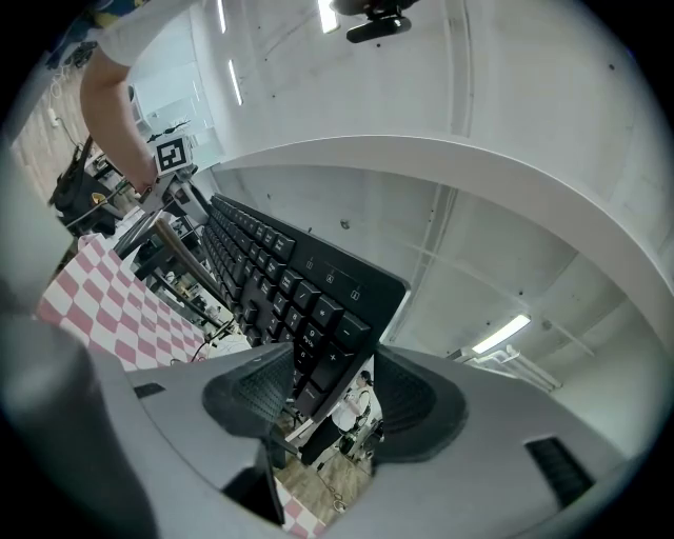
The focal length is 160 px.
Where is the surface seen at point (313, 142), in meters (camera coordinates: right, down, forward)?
(-0.166, -1.076, 1.149)

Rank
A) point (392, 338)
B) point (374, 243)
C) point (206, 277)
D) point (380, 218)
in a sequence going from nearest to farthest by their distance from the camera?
point (206, 277)
point (380, 218)
point (374, 243)
point (392, 338)

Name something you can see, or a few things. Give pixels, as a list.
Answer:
- keyboard [275, 285]

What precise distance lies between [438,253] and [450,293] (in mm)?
920

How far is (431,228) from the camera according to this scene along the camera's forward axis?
2.110m

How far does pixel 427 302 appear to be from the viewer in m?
3.150

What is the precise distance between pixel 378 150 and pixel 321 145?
54.0 cm

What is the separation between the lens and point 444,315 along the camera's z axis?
295.8 cm

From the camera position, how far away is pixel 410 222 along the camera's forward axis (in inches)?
94.46

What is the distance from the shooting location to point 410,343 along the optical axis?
4782 millimetres

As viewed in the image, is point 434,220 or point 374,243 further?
point 374,243

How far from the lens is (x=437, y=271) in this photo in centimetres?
248.4

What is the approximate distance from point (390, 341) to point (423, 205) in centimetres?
561.5

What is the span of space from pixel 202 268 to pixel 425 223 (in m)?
2.704

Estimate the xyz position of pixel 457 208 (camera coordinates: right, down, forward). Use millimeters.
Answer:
(1572, -752, 1639)

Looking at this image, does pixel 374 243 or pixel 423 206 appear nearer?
pixel 423 206

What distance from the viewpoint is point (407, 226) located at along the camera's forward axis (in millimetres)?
2495

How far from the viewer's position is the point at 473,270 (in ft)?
6.325
